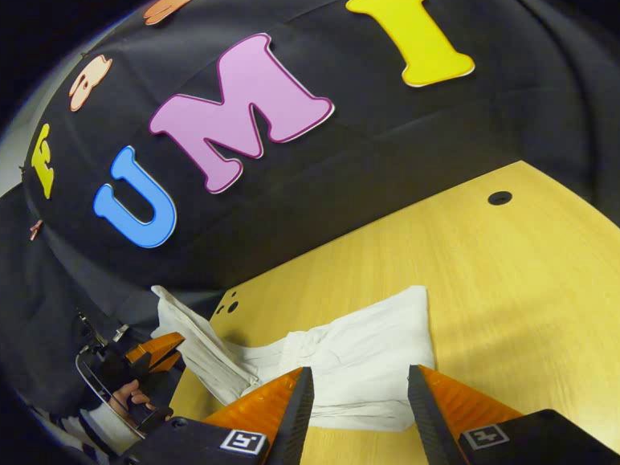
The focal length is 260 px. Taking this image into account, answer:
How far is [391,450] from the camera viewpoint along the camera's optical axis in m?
0.184

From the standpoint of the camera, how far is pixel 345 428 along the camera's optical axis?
9.54 inches

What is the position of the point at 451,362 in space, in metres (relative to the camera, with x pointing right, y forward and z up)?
(0.177, 0.252, -0.187)

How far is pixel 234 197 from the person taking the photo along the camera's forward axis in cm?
70.7

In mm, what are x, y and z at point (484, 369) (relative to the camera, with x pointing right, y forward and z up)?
(202, 210, -182)

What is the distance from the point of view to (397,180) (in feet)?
2.119

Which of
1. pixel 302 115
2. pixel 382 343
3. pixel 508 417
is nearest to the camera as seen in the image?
pixel 508 417

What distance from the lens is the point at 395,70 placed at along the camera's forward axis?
1.511 feet

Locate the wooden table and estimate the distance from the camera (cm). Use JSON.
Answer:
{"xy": [540, 300], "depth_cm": 22.6}

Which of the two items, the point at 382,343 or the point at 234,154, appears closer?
the point at 382,343

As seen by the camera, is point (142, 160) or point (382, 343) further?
point (142, 160)

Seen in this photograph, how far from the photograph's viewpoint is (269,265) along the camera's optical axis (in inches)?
34.97

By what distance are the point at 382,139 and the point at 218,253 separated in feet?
2.136

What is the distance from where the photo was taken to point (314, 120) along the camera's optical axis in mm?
563

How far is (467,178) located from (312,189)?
1.427ft

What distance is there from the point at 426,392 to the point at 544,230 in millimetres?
423

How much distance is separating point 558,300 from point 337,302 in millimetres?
435

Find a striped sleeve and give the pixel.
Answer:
[95, 434]

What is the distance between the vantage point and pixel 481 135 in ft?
1.730
